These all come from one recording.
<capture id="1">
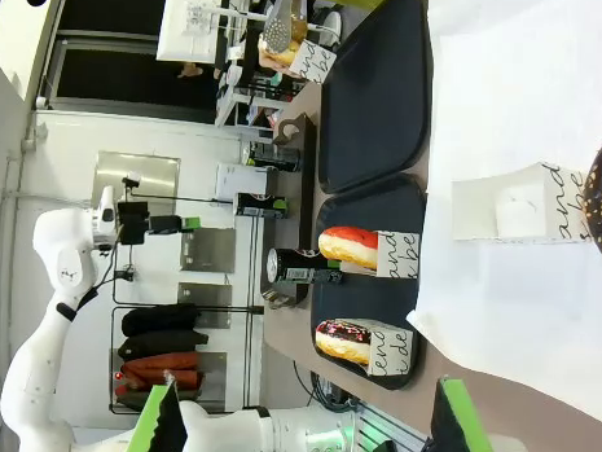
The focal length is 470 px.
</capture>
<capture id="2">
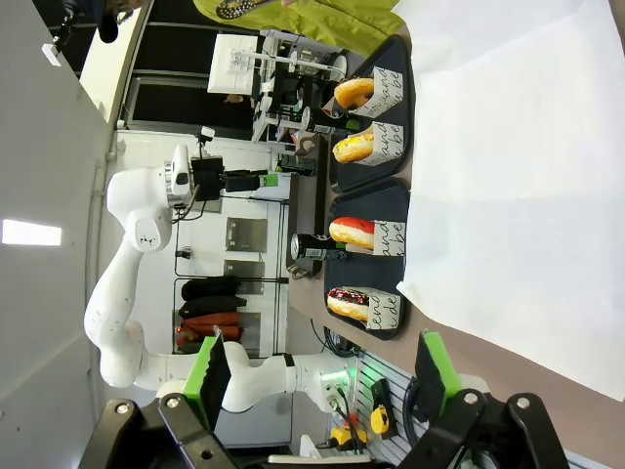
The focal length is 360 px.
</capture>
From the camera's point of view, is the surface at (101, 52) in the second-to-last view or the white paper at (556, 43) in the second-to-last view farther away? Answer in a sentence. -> Measured from the camera, the farther of the white paper at (556, 43) in the second-to-last view and the surface at (101, 52) in the second-to-last view is the surface at (101, 52) in the second-to-last view.
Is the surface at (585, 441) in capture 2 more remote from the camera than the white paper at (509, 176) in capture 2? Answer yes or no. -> no
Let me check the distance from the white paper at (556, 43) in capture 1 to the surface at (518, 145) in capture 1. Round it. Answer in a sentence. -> The surface at (518, 145) in capture 1 lies at a distance from the white paper at (556, 43) in capture 1 of about 0.1 m.
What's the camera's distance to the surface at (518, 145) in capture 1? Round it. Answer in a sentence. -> Measured from the camera, the surface at (518, 145) in capture 1 is 0.4 m away.
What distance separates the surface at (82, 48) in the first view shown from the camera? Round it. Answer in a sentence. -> From the lens, the surface at (82, 48) in the first view shown is about 3.0 m away.
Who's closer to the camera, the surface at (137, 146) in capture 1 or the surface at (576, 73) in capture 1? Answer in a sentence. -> Of the surface at (137, 146) in capture 1 and the surface at (576, 73) in capture 1, the shallower in depth is the surface at (576, 73) in capture 1.
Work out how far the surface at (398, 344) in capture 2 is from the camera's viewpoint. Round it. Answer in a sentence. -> The distance from the camera to the surface at (398, 344) in capture 2 comes out to 0.5 m.
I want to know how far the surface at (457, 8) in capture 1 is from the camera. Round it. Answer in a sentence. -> The camera sees the surface at (457, 8) in capture 1 at a depth of 0.4 m.
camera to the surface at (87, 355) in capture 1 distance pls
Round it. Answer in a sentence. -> The distance between the lens and the surface at (87, 355) in capture 1 is 2.9 m.
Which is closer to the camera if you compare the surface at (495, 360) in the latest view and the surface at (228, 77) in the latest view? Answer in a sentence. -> Between the surface at (495, 360) in the latest view and the surface at (228, 77) in the latest view, the one that comes first in depth is the surface at (495, 360) in the latest view.
